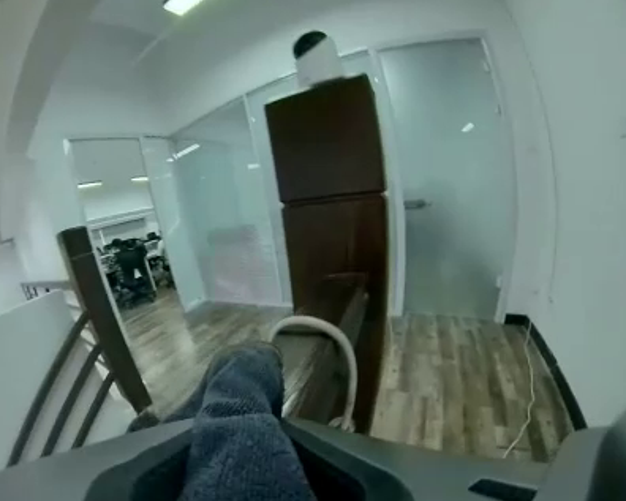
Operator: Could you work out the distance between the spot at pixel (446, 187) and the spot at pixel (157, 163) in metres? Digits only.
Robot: 3.05
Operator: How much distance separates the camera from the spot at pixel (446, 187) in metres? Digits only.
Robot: 2.05
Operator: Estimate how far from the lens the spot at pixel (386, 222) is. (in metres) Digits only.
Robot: 0.31
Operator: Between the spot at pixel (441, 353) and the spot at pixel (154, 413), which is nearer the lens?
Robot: spot at pixel (154, 413)
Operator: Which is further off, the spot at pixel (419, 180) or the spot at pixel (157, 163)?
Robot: spot at pixel (157, 163)
